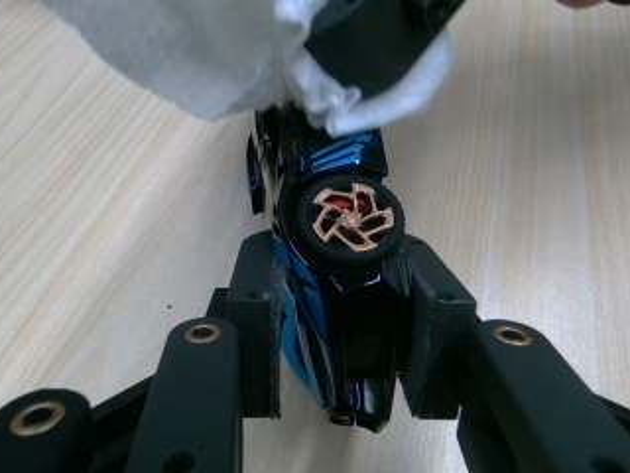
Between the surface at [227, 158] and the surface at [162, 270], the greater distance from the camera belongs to the surface at [227, 158].
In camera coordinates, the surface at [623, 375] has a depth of 13.6 cm.
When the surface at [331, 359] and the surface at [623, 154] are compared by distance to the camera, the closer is the surface at [331, 359].
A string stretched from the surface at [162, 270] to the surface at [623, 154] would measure 19.8 cm.
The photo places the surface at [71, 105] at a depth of 20.8 cm.
